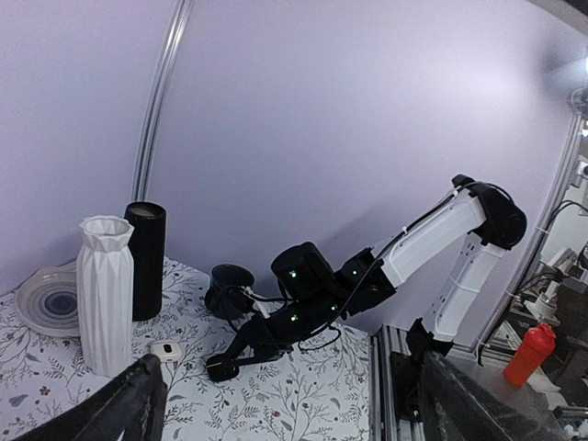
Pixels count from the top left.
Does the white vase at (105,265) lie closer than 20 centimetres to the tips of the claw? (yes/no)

no

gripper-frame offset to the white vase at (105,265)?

left 22.4 centimetres; down 10.7 centimetres; forward 20.7 centimetres

